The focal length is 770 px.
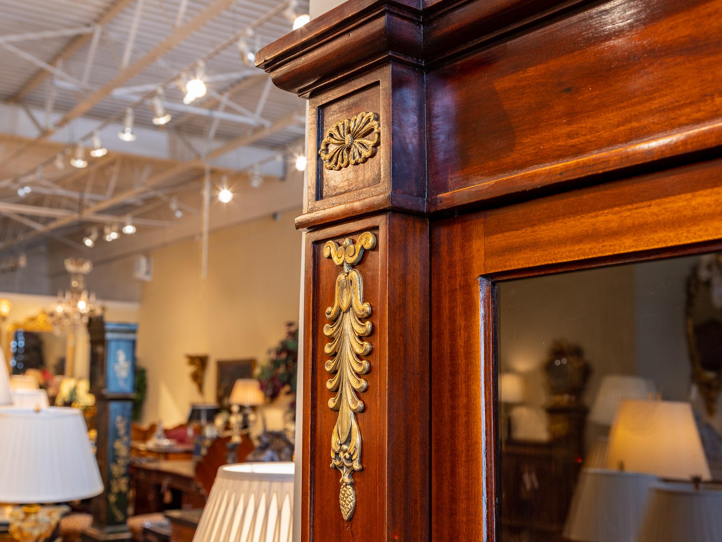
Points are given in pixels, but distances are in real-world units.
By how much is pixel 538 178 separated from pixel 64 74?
6.79m

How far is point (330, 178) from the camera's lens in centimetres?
101

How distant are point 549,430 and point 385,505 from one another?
0.20 m

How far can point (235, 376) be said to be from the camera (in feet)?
35.9

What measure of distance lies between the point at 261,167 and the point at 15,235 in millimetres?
8591

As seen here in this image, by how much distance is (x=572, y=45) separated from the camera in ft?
2.66

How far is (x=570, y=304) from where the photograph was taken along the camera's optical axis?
32.3 inches

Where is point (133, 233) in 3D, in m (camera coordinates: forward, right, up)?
(14.00, -4.15, 0.69)

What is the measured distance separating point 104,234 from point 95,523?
9705 mm

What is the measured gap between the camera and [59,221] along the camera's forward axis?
41.9 ft

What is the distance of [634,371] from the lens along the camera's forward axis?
0.75m

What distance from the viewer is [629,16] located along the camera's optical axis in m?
0.76

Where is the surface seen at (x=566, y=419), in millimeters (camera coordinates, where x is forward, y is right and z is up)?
(808, 213, -154)

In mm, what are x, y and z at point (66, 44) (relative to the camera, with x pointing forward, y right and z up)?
(7221, -2766, 2131)

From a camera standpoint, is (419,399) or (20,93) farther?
(20,93)

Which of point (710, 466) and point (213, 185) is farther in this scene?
point (213, 185)

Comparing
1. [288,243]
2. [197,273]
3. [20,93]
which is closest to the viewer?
[20,93]

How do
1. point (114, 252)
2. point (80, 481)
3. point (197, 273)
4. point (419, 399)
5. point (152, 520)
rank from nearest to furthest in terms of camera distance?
point (419, 399) → point (80, 481) → point (152, 520) → point (197, 273) → point (114, 252)

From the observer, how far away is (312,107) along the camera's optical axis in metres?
1.07

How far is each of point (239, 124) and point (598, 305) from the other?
8731mm

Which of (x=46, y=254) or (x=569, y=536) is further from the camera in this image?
(x=46, y=254)

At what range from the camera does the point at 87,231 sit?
47.5ft

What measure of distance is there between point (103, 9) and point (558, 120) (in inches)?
261
